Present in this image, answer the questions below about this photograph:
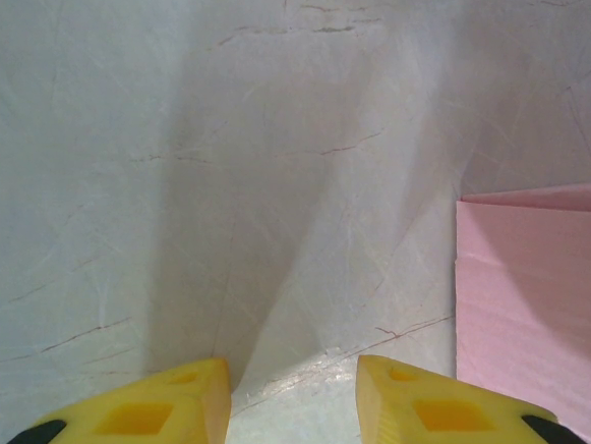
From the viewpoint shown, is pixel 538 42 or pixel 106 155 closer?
pixel 106 155

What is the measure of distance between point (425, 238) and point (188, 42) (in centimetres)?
7.6

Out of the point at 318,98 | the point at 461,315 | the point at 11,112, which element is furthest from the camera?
the point at 461,315

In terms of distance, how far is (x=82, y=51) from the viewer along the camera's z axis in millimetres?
73

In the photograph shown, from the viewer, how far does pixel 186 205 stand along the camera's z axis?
0.084 meters

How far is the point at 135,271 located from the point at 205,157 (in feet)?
0.091

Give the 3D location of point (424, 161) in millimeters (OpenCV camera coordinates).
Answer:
(34, -16, 106)

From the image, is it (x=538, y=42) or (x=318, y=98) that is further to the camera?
(x=538, y=42)

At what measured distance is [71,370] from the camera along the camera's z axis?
80 millimetres

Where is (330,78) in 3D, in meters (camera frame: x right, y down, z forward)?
(0.008, -0.033, 0.093)

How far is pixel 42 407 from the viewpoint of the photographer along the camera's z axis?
0.078 meters

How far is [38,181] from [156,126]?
2.4 cm

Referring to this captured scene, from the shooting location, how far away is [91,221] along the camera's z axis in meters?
0.077

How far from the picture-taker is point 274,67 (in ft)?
0.287

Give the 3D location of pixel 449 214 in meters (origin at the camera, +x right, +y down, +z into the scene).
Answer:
(0.043, -0.002, 0.112)

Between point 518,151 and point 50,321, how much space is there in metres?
0.128

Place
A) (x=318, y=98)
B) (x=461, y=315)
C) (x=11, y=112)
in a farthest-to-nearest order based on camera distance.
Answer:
(x=461, y=315) → (x=318, y=98) → (x=11, y=112)

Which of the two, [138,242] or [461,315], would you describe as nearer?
[138,242]

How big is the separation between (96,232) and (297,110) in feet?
0.164

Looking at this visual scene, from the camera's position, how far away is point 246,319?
9.3cm

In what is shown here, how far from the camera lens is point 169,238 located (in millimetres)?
84

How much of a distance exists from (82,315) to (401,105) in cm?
8.7

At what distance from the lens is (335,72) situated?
0.305 feet
